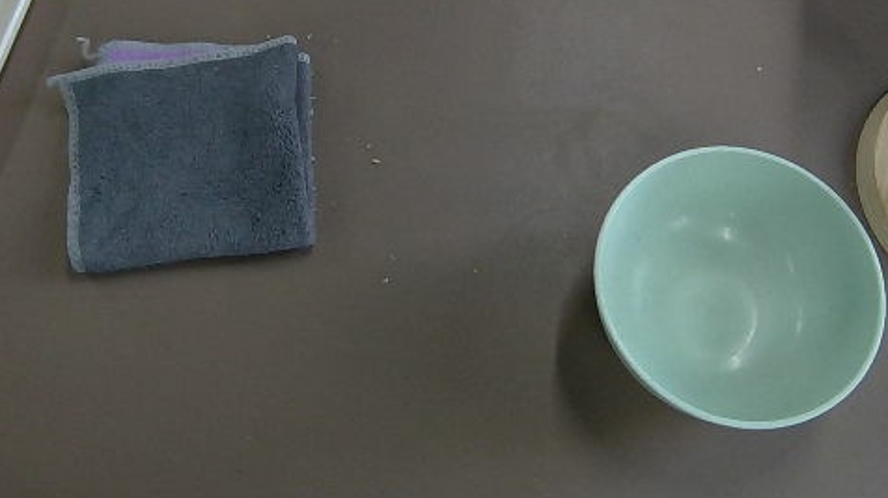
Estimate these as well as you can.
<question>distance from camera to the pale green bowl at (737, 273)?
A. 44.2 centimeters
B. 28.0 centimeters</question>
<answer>A.</answer>
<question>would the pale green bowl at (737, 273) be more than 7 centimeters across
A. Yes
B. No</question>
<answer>A.</answer>
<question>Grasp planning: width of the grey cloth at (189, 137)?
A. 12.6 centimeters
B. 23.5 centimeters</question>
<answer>A.</answer>
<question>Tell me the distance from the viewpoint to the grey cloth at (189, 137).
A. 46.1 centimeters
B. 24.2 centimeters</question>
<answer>A.</answer>
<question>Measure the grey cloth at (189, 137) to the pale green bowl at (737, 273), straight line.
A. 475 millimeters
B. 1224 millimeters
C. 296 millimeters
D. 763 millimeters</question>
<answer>C.</answer>
